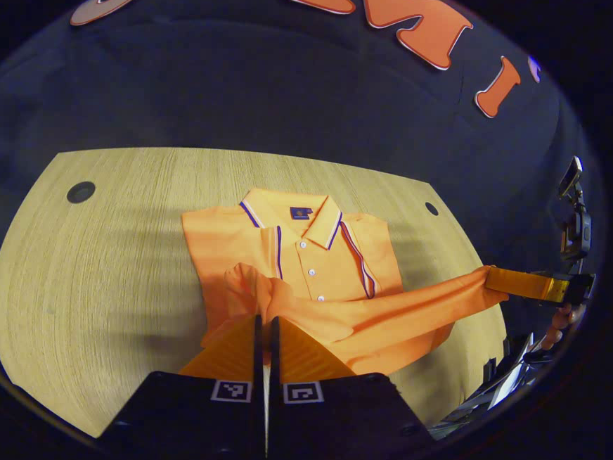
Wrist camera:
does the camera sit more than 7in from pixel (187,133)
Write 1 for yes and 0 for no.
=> 1
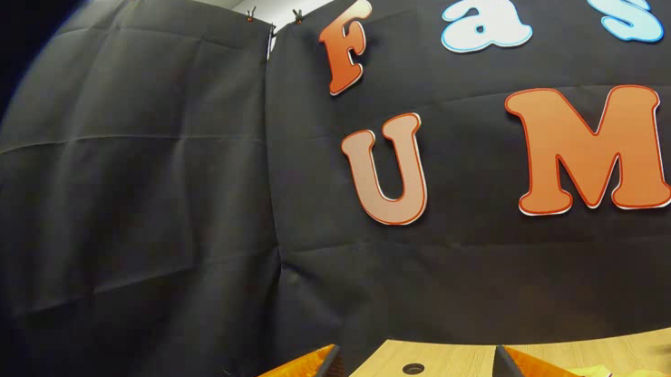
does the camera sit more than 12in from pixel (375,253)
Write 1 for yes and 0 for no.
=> 1
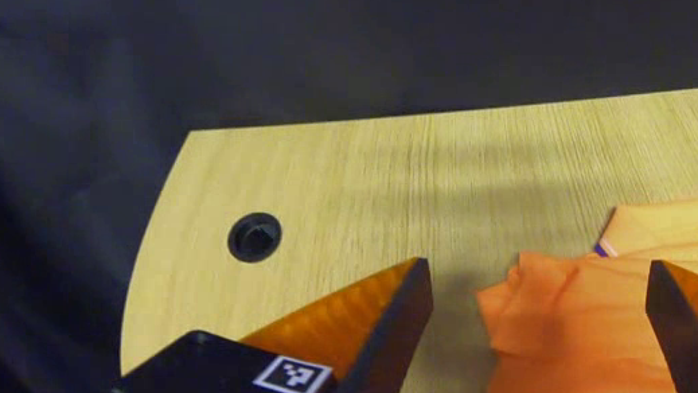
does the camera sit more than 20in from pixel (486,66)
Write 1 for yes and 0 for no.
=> 0
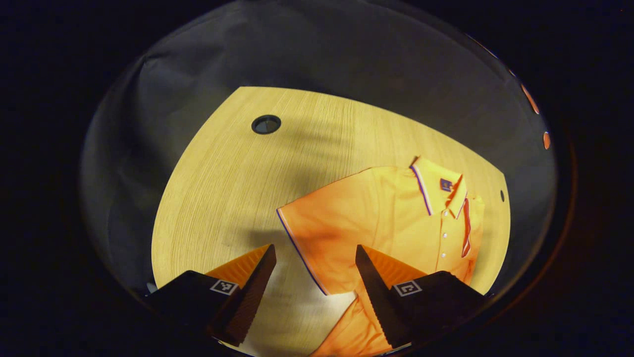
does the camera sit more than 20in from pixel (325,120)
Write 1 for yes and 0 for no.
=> 0
